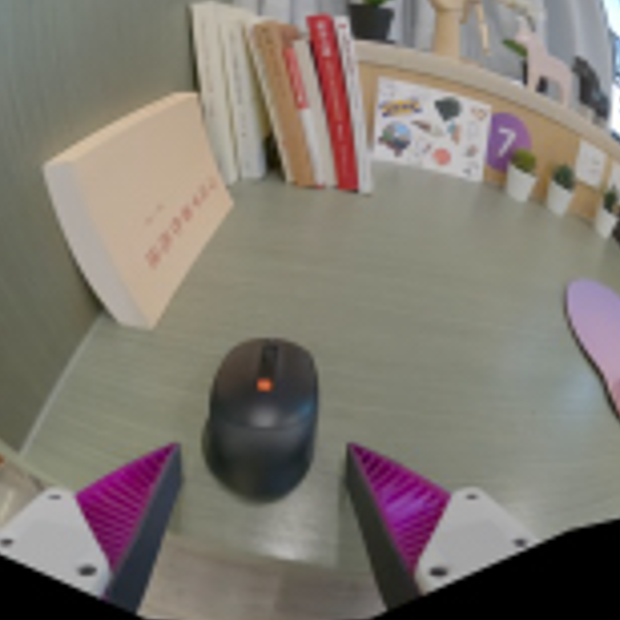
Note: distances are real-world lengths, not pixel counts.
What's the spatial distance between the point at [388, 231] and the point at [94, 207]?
approximately 31.1cm
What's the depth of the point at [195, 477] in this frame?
approximately 18.7cm
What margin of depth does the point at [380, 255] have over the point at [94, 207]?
approximately 16.5cm
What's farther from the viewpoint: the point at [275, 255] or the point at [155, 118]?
the point at [275, 255]
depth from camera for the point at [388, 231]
approximately 39.9cm
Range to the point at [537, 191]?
approximately 56.5cm
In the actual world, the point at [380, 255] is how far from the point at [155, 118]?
approximately 25.7cm
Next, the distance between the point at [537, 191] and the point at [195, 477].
approximately 73.6cm
